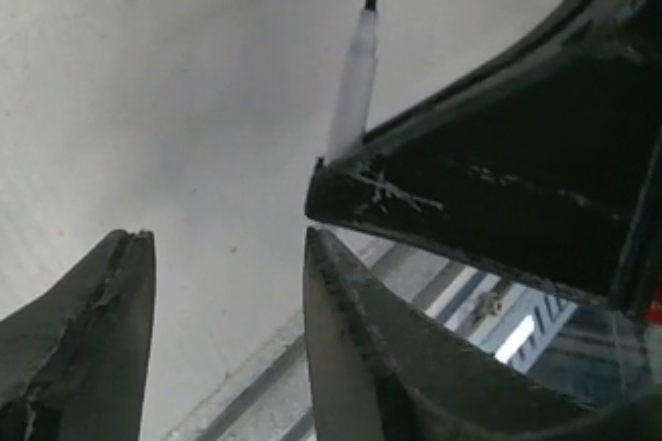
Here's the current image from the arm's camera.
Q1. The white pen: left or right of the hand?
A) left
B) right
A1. B) right

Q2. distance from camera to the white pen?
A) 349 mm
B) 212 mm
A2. B) 212 mm

